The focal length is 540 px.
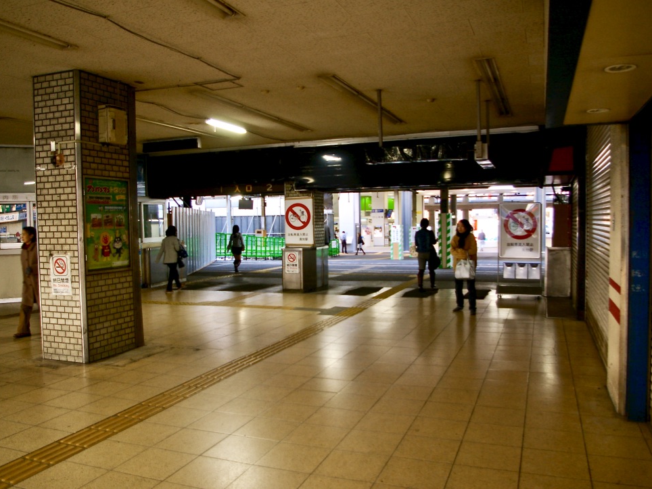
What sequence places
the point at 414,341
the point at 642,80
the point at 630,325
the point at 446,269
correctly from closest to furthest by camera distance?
1. the point at 642,80
2. the point at 630,325
3. the point at 414,341
4. the point at 446,269

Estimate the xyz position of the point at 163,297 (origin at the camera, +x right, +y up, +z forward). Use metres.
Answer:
(-3.61, -1.17, 11.95)

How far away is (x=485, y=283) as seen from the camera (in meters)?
13.7

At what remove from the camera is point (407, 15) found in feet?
15.9

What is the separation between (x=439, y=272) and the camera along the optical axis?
1659cm

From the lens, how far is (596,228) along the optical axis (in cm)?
705

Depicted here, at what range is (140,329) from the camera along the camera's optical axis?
7.14 m

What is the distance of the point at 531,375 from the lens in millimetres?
5636

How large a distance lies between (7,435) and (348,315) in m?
5.73

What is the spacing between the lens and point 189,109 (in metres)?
8.45

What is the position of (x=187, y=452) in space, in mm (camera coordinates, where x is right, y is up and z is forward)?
(-1004, -1499, 3893)

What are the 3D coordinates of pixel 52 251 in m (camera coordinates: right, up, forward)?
(-3.29, -0.09, 6.46)

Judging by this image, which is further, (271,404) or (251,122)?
(251,122)

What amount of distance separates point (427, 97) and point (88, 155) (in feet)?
15.5

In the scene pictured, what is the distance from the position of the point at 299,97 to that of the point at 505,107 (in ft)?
10.9

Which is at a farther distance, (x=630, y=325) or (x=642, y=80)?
(x=630, y=325)

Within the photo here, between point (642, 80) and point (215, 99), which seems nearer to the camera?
point (642, 80)

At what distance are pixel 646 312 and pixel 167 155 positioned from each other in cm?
1144

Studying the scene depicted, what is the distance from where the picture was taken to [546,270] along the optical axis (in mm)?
9908

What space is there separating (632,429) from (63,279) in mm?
5950

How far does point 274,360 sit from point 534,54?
4.52m

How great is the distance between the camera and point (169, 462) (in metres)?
3.73

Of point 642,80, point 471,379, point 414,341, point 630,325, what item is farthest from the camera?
point 414,341
